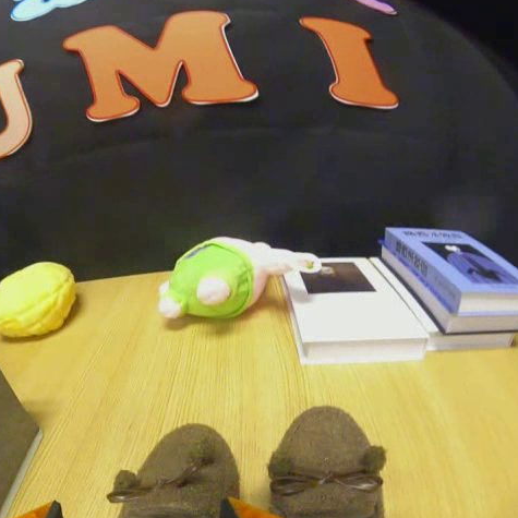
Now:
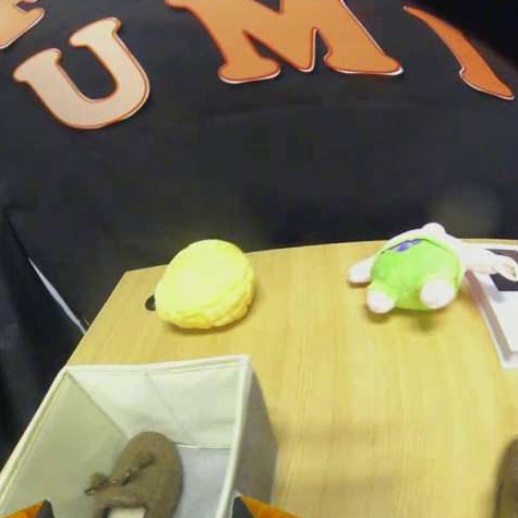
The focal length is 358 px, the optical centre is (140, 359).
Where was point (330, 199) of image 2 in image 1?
[174, 230]
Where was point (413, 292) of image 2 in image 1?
[194, 293]
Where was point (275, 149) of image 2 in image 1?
[126, 185]
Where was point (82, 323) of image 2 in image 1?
out of view
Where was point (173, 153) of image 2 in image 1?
[42, 188]
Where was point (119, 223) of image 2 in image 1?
out of view
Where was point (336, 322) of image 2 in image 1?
[136, 331]
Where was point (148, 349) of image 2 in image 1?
out of view
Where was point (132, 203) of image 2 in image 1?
[4, 233]
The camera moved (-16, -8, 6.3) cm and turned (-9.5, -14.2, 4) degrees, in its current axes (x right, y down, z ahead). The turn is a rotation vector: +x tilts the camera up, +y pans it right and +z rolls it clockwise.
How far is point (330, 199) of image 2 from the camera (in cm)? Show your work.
In image 1: (174, 230)
Lens distortion: too large to triangulate
Depth by eye ≈ 56.5 cm
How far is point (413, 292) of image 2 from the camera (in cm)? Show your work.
In image 1: (194, 293)
Lens distortion: too large to triangulate
Depth by eye ≈ 33.5 cm
